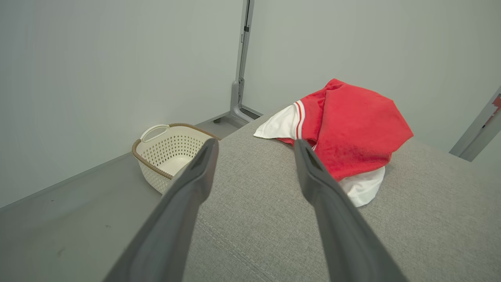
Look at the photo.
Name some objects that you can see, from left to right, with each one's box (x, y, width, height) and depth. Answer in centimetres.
- beige plastic laundry basket: [132, 123, 88, 71]; 71.7 cm
- red and white garment: [254, 79, 159, 128]; 26.0 cm

